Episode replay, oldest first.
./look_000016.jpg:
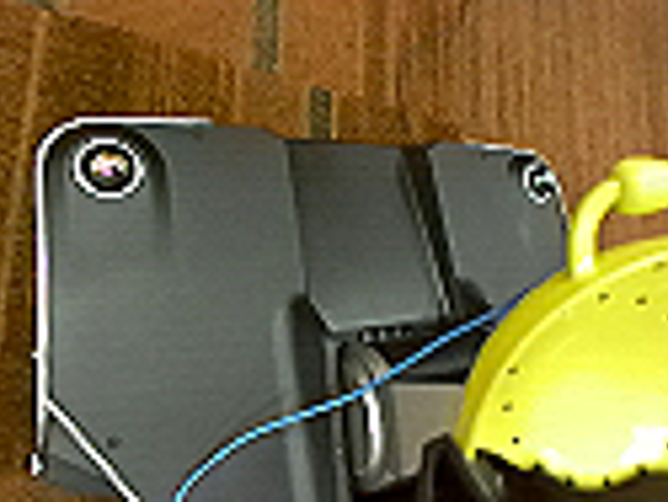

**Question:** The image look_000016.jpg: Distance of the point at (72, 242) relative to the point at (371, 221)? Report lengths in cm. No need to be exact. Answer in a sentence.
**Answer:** Measured in 3D, the distance from the point at (371, 221) to the point at (72, 242) is 31 cm.

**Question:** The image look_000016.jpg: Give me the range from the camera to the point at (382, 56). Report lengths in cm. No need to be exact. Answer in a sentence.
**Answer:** In camera coordinates, the point at (382, 56) has a depth of 96 cm.

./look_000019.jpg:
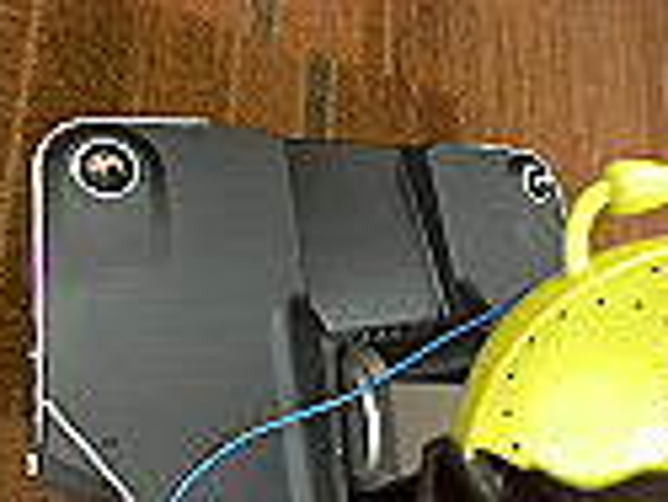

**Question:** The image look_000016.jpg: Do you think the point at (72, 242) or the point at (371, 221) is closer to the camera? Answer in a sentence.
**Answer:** Between the point at (371, 221) and the point at (72, 242), the nearer to the camera turns out to be the point at (72, 242).

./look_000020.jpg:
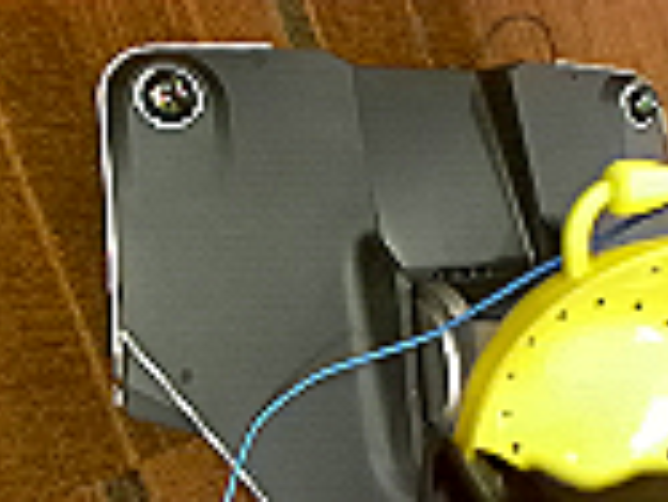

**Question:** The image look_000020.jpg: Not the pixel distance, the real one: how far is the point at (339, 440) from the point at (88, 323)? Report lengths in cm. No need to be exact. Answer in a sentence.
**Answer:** Going straight from the point at (339, 440) to the point at (88, 323) covers 42 cm.

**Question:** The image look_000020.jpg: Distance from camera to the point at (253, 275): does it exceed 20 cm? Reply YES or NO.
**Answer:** YES

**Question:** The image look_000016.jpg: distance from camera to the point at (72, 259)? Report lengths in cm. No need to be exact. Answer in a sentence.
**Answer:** The point at (72, 259) lies at roughly 43 cm from the camera.

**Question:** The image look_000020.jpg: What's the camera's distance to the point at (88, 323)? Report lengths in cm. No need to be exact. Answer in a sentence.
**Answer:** By my estimate, the point at (88, 323) is 66 cm from the camera.

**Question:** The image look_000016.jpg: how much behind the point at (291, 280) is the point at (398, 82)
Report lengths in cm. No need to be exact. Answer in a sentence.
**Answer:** From the camera, the point at (398, 82) is more distant than the point at (291, 280) by 48 cm.

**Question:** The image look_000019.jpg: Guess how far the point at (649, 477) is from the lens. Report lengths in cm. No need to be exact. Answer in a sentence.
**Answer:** The point at (649, 477) lies at roughly 9 cm from the camera.

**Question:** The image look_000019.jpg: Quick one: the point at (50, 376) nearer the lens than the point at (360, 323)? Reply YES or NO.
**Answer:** YES

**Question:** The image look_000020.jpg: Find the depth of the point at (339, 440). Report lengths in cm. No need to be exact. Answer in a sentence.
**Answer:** Relative to the camera, the point at (339, 440) sits at a depth of 40 cm.

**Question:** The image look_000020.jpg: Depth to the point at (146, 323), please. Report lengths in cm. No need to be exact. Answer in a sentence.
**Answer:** The distance from the camera to the point at (146, 323) is 39 cm.

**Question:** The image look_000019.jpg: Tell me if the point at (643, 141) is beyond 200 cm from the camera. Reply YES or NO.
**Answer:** NO

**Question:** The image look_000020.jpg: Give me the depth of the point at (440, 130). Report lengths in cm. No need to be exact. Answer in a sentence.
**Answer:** The point at (440, 130) has a depth from the camera of 53 cm.

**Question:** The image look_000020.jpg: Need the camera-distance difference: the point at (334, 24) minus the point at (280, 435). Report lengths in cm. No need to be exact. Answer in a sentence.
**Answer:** The point at (334, 24) sits deeper in the scene than the point at (280, 435), by 40 cm.

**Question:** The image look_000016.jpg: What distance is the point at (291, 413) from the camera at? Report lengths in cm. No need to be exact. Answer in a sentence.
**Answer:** By my estimate, the point at (291, 413) is 44 cm from the camera.

